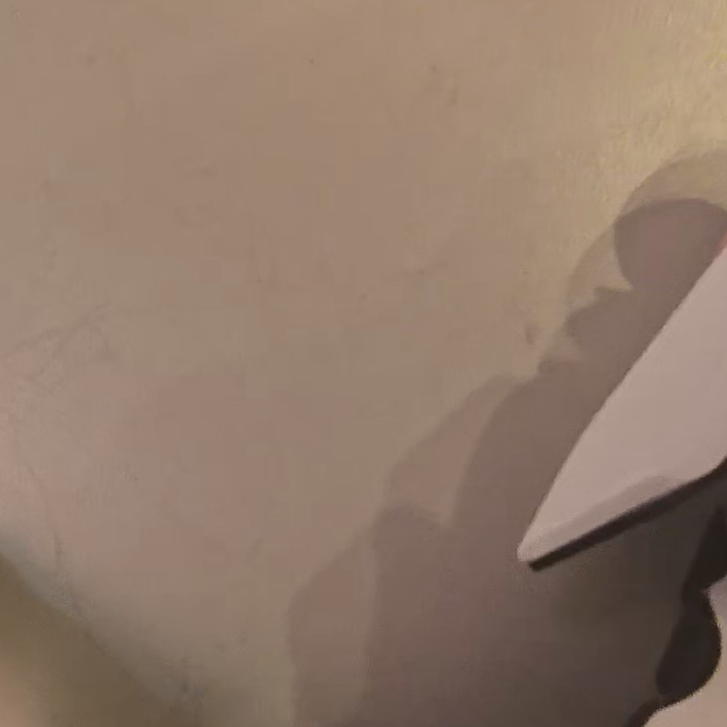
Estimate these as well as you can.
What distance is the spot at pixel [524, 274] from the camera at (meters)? 0.148 m.
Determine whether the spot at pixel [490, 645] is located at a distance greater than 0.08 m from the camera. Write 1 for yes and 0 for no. 1
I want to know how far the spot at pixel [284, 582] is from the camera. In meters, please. 0.126 m.
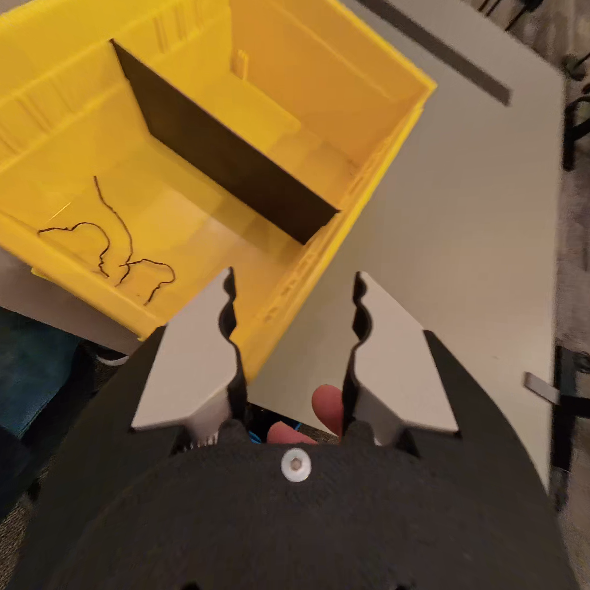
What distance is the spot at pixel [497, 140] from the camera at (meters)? 0.387 m.
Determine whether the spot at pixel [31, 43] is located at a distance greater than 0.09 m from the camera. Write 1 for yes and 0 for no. 1
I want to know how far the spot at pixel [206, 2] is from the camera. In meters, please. 0.209 m.
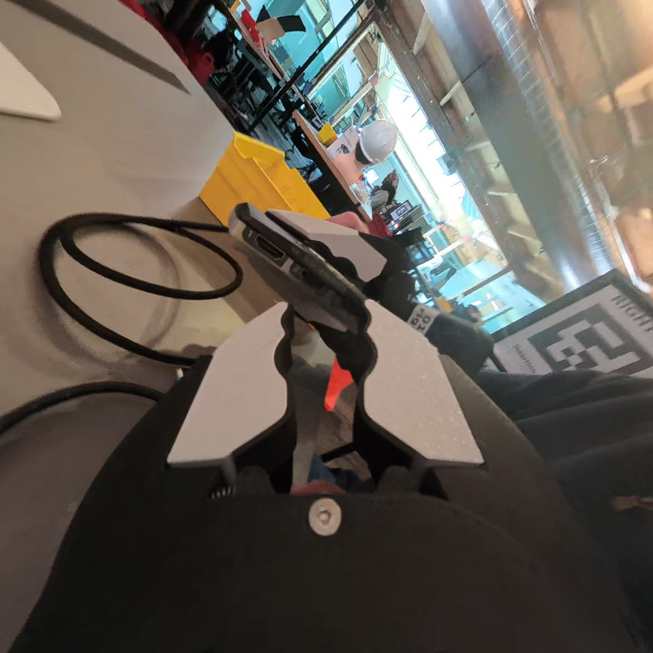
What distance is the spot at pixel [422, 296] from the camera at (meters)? 4.936 m.
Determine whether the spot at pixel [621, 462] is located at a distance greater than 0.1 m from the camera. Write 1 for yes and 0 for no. 1
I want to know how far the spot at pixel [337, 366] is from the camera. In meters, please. 1.577 m.
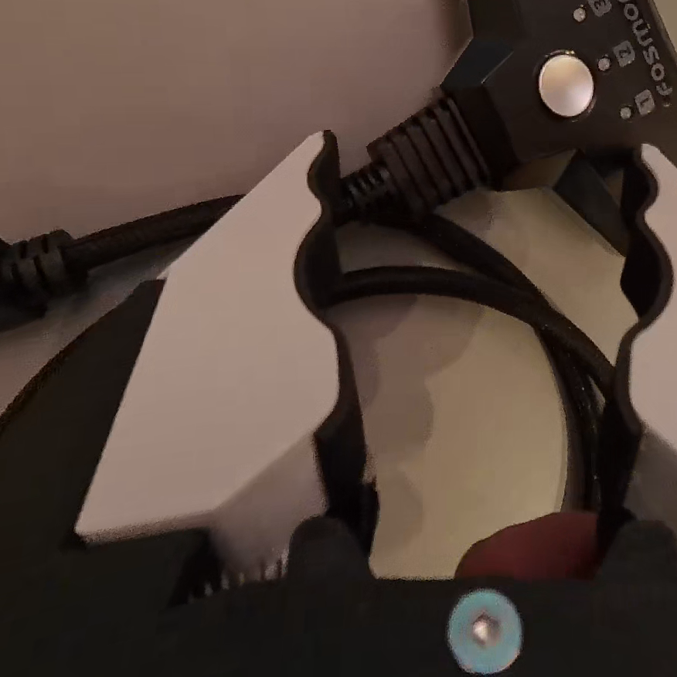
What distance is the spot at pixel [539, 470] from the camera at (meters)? 0.179 m.
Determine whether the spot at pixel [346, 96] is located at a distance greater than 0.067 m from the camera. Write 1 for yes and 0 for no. 1
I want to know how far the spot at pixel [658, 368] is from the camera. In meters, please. 0.073 m.
